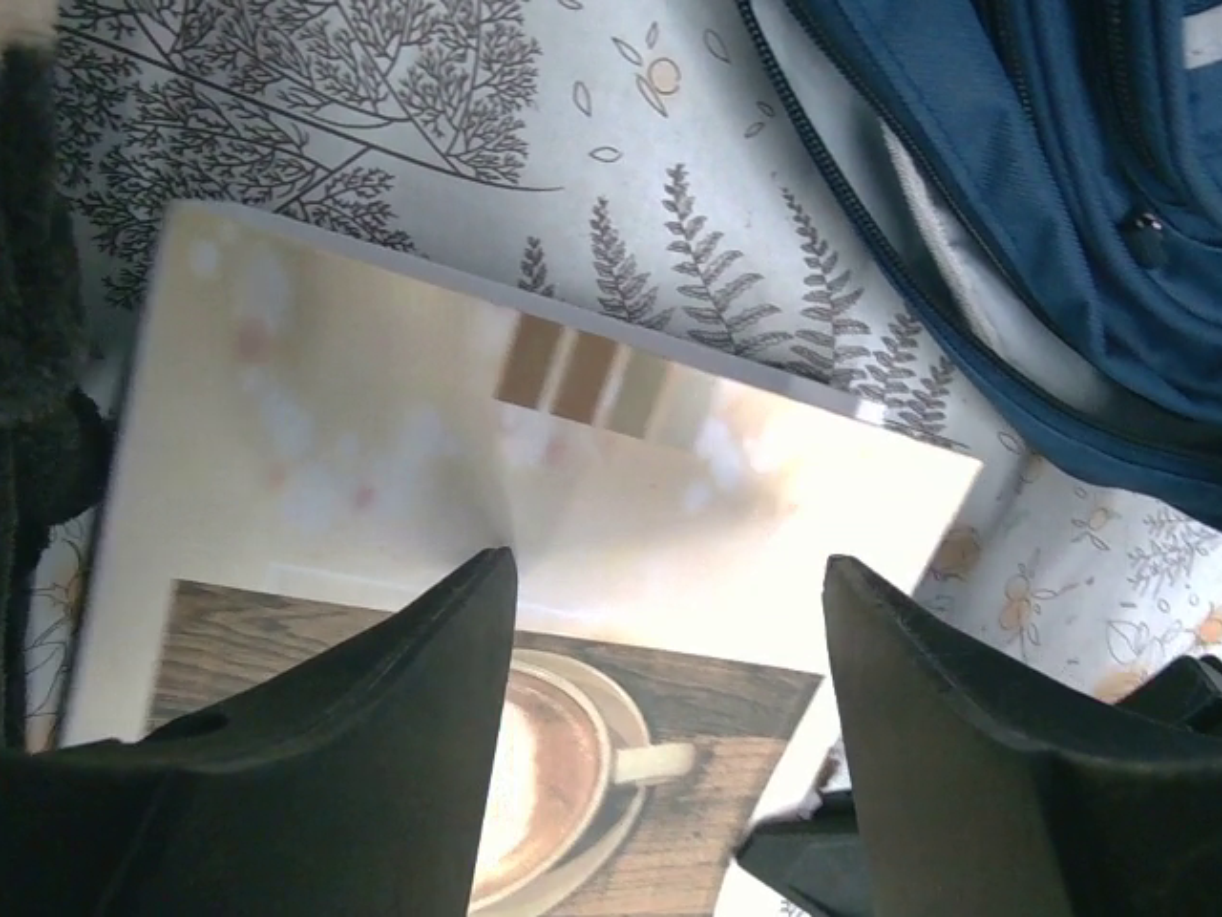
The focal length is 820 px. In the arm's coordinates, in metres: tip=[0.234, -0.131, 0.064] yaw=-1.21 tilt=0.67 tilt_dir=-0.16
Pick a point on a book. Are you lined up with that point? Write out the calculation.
Book: at (392, 415)
Going straight down, the gripper lands at: (648, 541)
Error right in the image ≈ -0.045 m
Error up in the image ≈ 0.029 m
Image right, in the arm's axes = (cos(yaw), sin(yaw)) = (cos(-1.21), sin(-1.21)) = (0.353, -0.936)
Image up, in the arm's axes = (-sin(yaw), cos(yaw)) = (0.936, 0.353)
Move = error right × image right + error up × image up = -0.045 × (0.353, -0.936) + 0.029 × (0.936, 0.353) = (0.011, 0.052) m
Goal = tip + move = (0.234, -0.131) + (0.011, 0.052) = (0.245, -0.079) m
Distance to move = √(0.011² + 0.052²) = 0.053 m
Lined up (within 0.02 m)? 0.053 ≥ 0.02, so no
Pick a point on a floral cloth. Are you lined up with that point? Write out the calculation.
Floral cloth: at (543, 142)
Going straight down, the gripper lands at: (648, 541)
Error right in the image ≈ -0.008 m
Error up in the image ≈ 0.076 m
Image right, in the arm's axes = (cos(yaw), sin(yaw)) = (cos(-1.21), sin(-1.21)) = (0.353, -0.936)
Image up, in the arm's axes = (-sin(yaw), cos(yaw)) = (0.936, 0.353)
Move = error right × image right + error up × image up = -0.008 × (0.353, -0.936) + 0.076 × (0.936, 0.353) = (0.068, 0.034) m
Goal = tip + move = (0.234, -0.131) + (0.068, 0.034) = (0.302, -0.097) m
Distance to move = √(0.068² + 0.034²) = 0.076 m
Lined up (within 0.02 m)? 0.076 ≥ 0.02, so no
